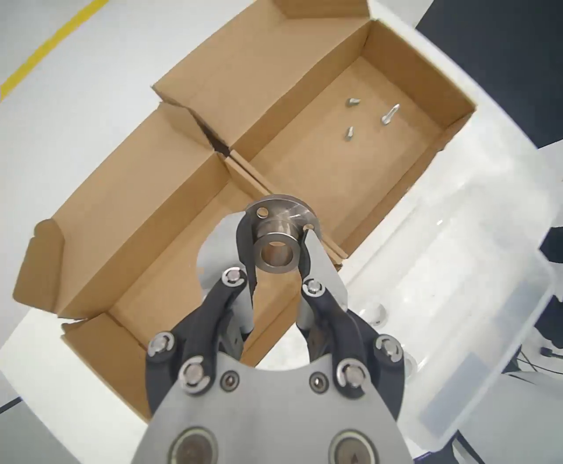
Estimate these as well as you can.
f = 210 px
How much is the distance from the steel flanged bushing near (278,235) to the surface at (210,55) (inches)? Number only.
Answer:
18.2
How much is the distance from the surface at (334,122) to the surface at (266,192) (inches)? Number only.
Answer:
7.6
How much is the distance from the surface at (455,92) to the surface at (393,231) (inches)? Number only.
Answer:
9.2
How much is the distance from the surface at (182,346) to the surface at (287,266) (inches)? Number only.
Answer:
2.9
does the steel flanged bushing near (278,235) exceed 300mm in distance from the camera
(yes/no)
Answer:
no
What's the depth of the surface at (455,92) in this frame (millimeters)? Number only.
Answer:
300
